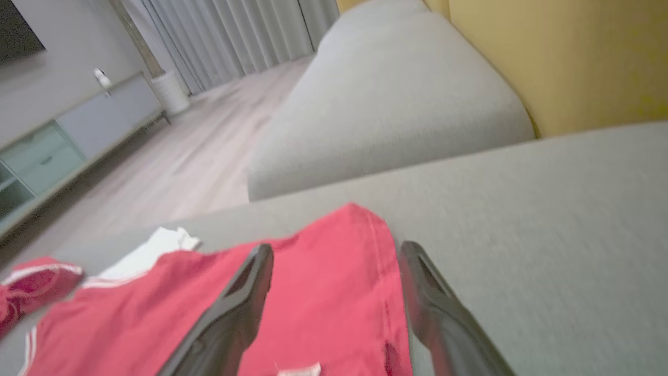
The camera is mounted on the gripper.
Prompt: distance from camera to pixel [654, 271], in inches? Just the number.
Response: 7.8

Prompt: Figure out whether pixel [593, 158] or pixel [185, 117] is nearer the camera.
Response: pixel [593, 158]

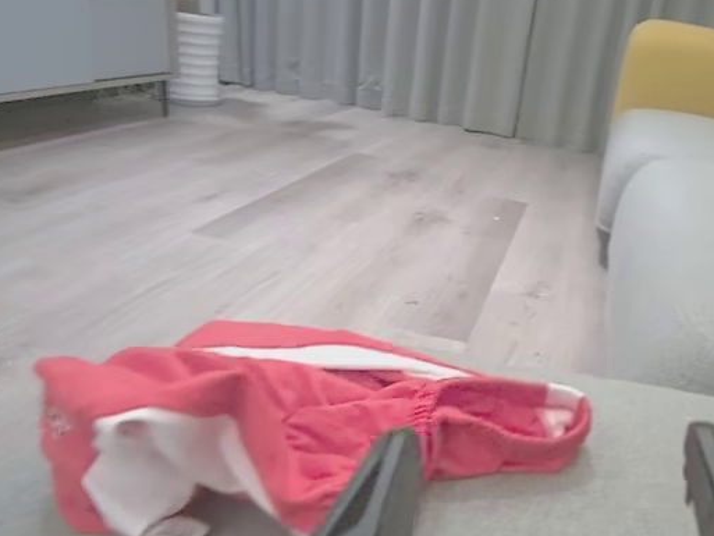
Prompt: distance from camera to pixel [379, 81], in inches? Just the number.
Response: 160.1

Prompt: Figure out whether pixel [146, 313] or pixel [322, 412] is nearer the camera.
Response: pixel [322, 412]

